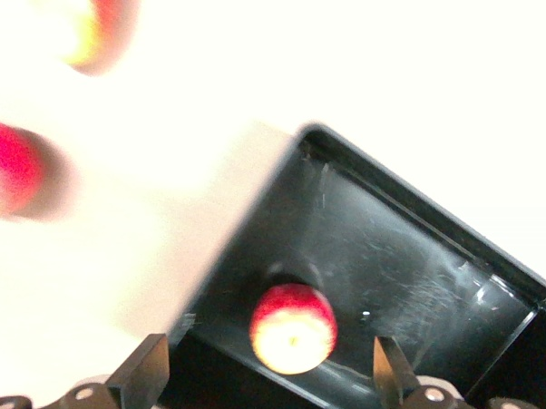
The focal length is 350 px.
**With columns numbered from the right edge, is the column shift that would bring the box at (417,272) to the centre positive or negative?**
Positive.

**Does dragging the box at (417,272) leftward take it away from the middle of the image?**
No.

